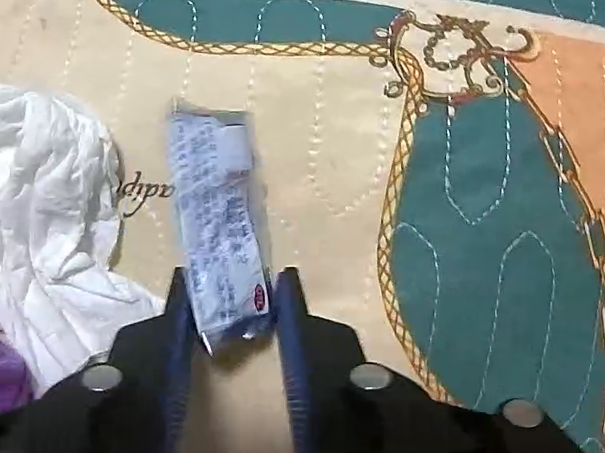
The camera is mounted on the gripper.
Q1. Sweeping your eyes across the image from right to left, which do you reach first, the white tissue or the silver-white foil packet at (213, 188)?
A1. The silver-white foil packet.

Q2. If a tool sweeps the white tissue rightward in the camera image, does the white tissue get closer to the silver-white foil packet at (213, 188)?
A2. Yes.

